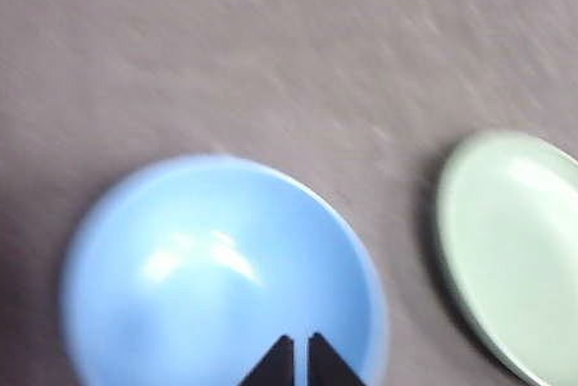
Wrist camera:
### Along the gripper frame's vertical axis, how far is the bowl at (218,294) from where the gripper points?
down: 2.8 inches

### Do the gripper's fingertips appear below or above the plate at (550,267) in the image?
below

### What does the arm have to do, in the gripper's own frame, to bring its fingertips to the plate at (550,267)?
right: 7.0 inches; down: 4.5 inches; forward: 10.8 inches

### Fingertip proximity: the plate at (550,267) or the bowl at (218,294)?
bowl

